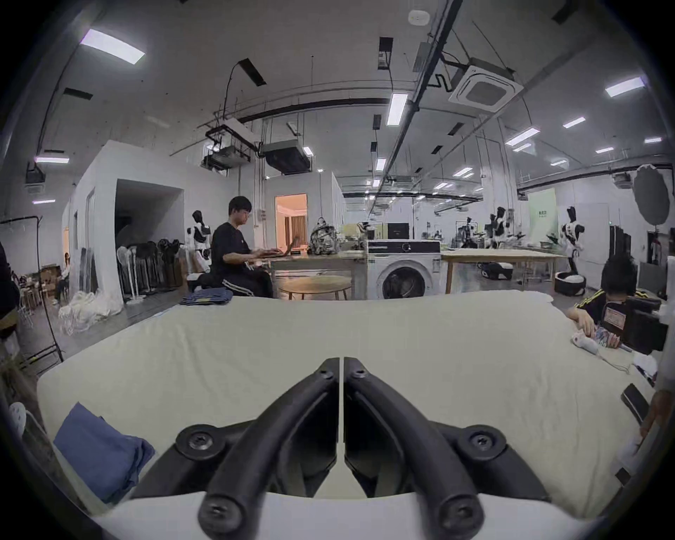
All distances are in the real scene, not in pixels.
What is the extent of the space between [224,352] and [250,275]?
135.5cm

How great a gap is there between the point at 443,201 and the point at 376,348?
874.0 cm

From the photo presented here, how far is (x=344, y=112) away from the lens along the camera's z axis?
538.3 cm

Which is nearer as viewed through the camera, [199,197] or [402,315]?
[402,315]

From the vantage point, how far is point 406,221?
7.971 m

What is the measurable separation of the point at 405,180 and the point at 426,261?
7.858 meters

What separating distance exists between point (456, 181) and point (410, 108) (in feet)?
18.047

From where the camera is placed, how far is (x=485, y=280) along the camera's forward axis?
3810 millimetres

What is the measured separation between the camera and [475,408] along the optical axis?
0.272m

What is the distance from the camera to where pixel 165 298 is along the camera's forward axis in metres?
2.891

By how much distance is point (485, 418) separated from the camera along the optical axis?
0.241m

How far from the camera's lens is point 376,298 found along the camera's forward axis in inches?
61.08

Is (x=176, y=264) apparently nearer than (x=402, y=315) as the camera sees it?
No

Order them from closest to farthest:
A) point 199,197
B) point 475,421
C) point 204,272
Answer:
point 475,421 → point 204,272 → point 199,197

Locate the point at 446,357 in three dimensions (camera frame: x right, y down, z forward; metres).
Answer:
(0.298, 0.240, 0.466)

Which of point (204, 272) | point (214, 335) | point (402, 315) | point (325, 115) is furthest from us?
point (325, 115)

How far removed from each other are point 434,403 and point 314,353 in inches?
13.44

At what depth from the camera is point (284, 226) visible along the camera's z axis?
703.2 centimetres

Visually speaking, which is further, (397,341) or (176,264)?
(176,264)

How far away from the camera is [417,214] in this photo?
7793 millimetres

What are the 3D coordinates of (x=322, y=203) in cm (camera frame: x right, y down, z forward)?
(-48.7, -219.5, 630.3)

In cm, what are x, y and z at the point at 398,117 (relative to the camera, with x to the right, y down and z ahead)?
(127.9, -322.7, 330.3)

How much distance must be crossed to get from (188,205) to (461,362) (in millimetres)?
5664
